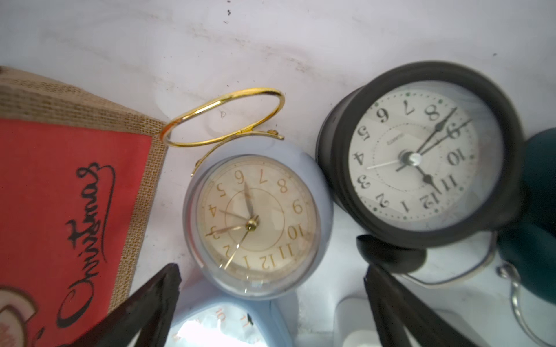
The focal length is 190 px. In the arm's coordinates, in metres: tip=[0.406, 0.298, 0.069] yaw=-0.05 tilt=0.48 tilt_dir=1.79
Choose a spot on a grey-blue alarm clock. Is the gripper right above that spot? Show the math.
Grey-blue alarm clock: at (257, 204)
Spot straight below the gripper: (274, 271)
Gap right in the image: about -0.009 m
Gap up in the image: about 0.033 m
Image right, in the arm's axes = (cos(yaw), sin(yaw)) = (cos(-0.05), sin(-0.05)) = (0.999, -0.050)
Image up, in the arm's axes = (-sin(yaw), cos(yaw)) = (0.050, 0.999)
Move = gap right * image right + gap up * image up = -0.009 * (0.999, -0.050) + 0.033 * (0.050, 0.999) = (-0.007, 0.033) m
Goal = tip + move = (0.406, 0.298) + (-0.007, 0.033) = (0.399, 0.331) m
Distance to move = sqrt((-0.007)^2 + 0.033^2) = 0.034 m
Lined up (within 0.02 m)? 0.034 >= 0.02, so no
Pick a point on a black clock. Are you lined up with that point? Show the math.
Black clock: at (420, 145)
Spot straight below the gripper: (274, 271)
Gap right in the image: about 0.069 m
Gap up in the image: about 0.061 m
Image right, in the arm's axes = (cos(yaw), sin(yaw)) = (cos(-0.05), sin(-0.05)) = (0.999, -0.050)
Image up, in the arm's axes = (-sin(yaw), cos(yaw)) = (0.050, 0.999)
Move = gap right * image right + gap up * image up = 0.069 * (0.999, -0.050) + 0.061 * (0.050, 0.999) = (0.072, 0.057) m
Goal = tip + move = (0.406, 0.298) + (0.072, 0.057) = (0.478, 0.355) m
Distance to move = sqrt(0.072^2 + 0.057^2) = 0.092 m
Lined up (within 0.02 m)? 0.092 >= 0.02, so no
